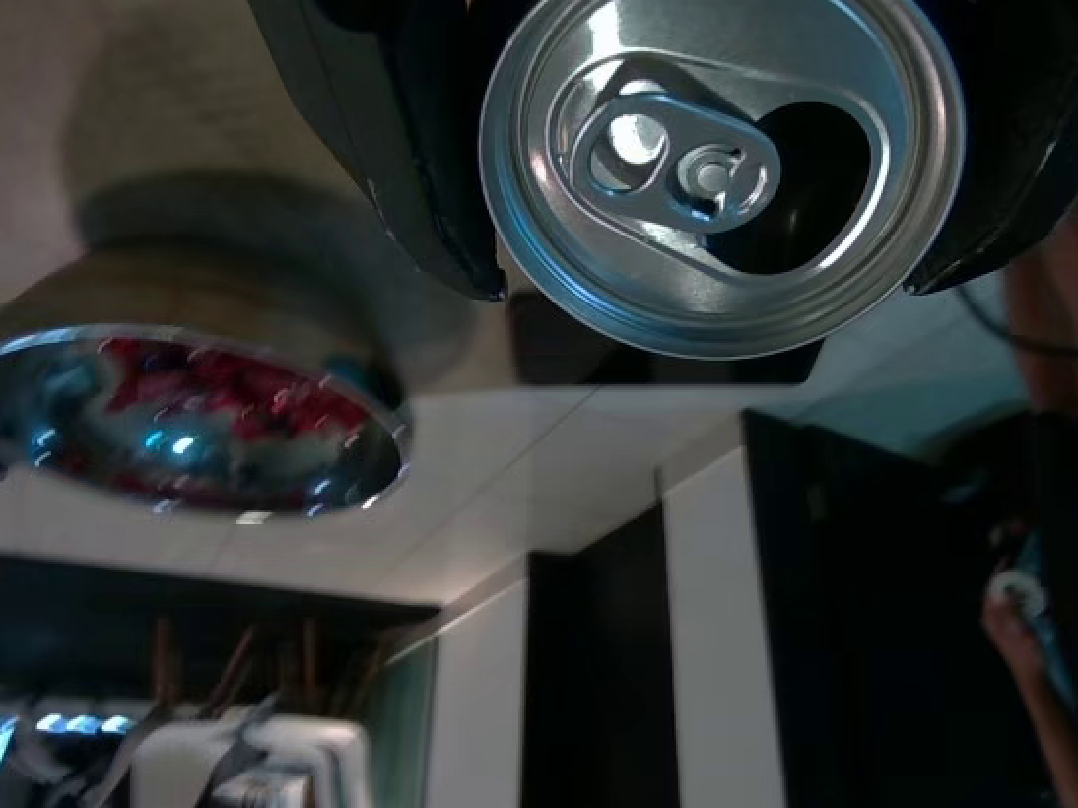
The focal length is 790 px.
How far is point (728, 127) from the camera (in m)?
0.08
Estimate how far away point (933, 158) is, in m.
0.08
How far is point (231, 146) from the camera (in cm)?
28.7
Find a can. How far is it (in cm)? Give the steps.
Location: (720, 138)
Endpoints: (481, 126), (964, 126)
Apparent size = 964 − 481 = 483 px
True size ≈ 4.7 cm
Distance = focal length × true size ÷ apparent size = 790 × 4.7 ÷ 483 = 7.7 cm
